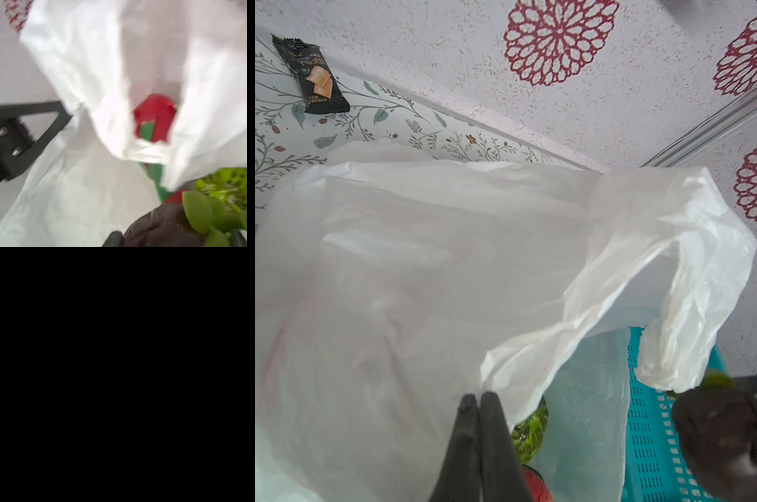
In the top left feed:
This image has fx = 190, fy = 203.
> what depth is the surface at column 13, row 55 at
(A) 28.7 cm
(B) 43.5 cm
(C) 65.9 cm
C
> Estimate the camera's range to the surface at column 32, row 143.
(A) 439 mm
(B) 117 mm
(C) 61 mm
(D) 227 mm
D
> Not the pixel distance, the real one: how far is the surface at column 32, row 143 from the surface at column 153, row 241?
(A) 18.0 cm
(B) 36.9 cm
A
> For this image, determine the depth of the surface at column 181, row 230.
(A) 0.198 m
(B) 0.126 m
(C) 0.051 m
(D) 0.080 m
D
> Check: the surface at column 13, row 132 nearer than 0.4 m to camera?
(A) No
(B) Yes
B
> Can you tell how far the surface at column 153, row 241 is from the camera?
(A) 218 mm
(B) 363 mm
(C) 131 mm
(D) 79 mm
D
